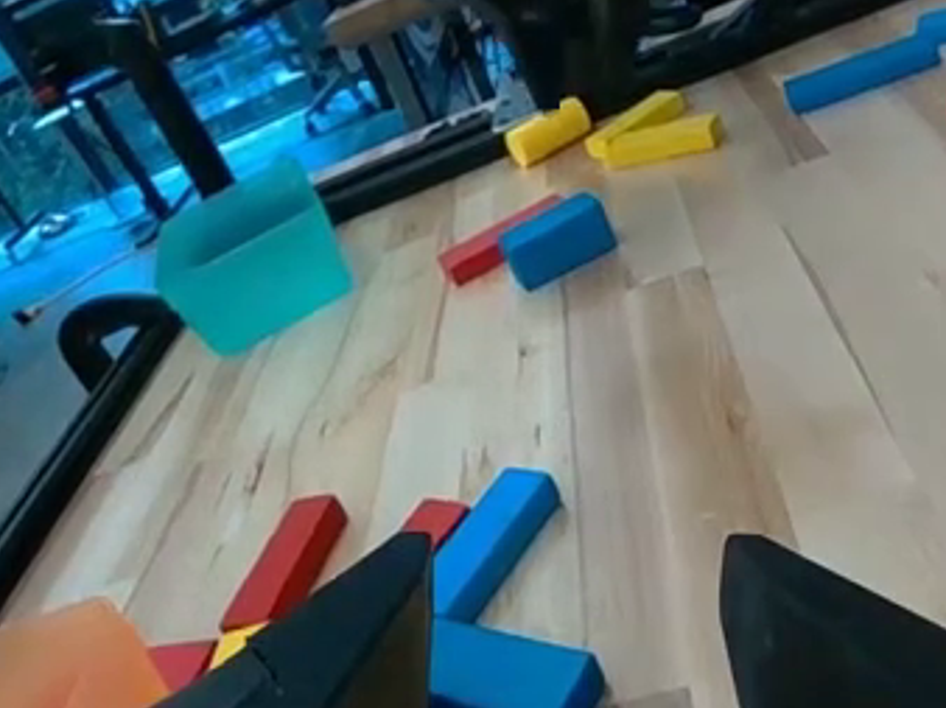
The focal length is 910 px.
How far am I from the red block seen at (284, 575), measured at the fingertips?
A) 8.1 cm B) 29.7 cm C) 4.2 cm D) 15.5 cm
=> B
Robot, how far are your fingertips from the blue block seen at (513, 687)?
A) 18.7 cm B) 33.8 cm C) 61.0 cm
=> A
